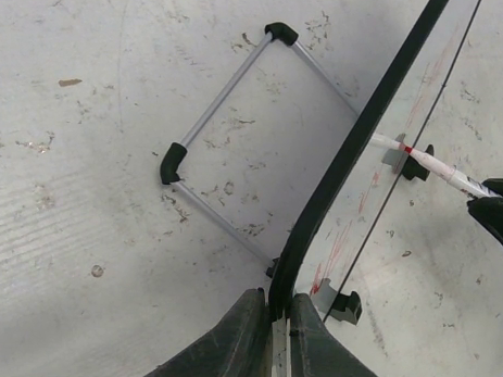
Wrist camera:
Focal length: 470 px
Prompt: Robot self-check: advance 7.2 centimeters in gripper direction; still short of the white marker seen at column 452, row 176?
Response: Yes

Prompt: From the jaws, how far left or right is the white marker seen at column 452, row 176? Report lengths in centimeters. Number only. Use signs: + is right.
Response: 10.1

